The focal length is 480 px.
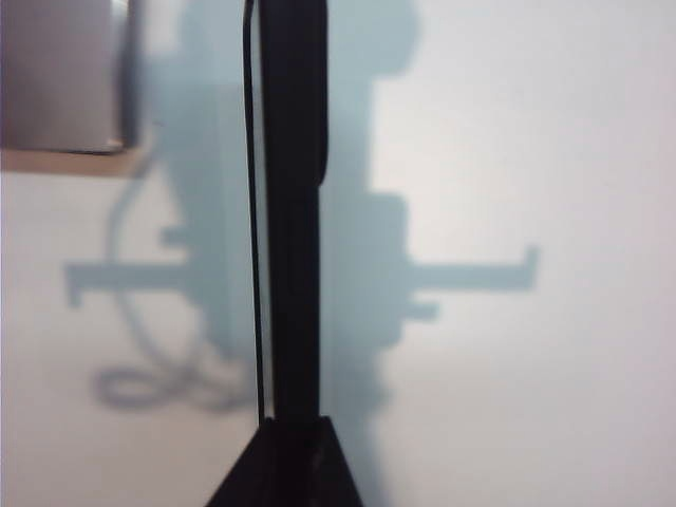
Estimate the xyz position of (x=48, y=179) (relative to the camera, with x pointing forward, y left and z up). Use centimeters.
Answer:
(19.1, 11.7, 2.9)

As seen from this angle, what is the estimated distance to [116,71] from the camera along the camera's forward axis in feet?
0.54

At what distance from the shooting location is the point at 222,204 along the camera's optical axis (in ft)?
0.63

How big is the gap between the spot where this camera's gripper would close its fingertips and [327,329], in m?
0.11

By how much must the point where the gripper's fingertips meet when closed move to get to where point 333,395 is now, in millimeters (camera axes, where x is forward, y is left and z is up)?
(114, -4, -26)

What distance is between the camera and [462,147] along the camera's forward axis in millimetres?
186

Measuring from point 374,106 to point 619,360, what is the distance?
14.8 centimetres

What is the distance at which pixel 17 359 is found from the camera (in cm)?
20.7

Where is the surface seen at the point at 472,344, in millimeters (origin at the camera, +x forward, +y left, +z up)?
(204, -55, -39)

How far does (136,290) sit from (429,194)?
126 millimetres

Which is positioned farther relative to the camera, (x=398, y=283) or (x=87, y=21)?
(x=398, y=283)

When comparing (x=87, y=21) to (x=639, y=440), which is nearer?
(x=87, y=21)

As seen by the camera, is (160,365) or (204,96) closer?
(204,96)

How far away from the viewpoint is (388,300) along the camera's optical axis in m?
0.20

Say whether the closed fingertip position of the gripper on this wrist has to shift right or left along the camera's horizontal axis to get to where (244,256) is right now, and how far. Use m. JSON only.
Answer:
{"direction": "left", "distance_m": 0.032}

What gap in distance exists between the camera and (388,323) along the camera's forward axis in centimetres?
20.3

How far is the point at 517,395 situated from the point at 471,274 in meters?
0.06

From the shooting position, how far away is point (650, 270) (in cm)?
19.6

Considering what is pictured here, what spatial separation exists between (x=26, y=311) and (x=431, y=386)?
17.4 centimetres

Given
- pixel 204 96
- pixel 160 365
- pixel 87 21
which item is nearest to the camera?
pixel 87 21

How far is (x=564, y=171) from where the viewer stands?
18.8cm

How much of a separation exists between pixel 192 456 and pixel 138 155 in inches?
5.26

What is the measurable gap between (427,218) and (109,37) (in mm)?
130

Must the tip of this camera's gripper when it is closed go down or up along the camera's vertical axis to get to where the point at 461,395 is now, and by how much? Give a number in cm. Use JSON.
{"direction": "down", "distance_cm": 2.5}

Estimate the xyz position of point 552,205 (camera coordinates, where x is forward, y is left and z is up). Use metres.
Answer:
(0.191, -0.083, 0.018)

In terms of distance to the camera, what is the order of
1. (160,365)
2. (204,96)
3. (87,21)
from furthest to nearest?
(160,365), (204,96), (87,21)

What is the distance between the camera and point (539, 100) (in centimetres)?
18.2
